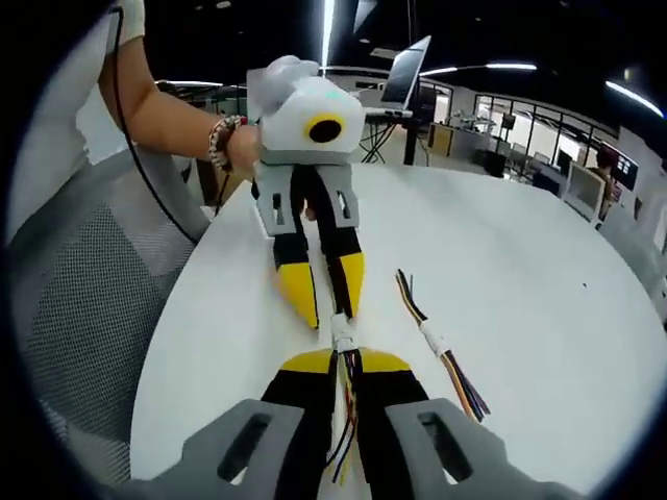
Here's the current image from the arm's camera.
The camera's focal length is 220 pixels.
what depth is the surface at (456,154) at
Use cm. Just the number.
382.5
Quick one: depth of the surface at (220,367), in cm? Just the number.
13.7
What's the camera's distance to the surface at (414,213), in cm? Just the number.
33.7
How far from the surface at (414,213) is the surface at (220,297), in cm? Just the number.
29.8
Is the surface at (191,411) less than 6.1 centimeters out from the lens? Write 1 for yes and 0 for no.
0
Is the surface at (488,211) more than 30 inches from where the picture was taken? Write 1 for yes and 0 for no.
0
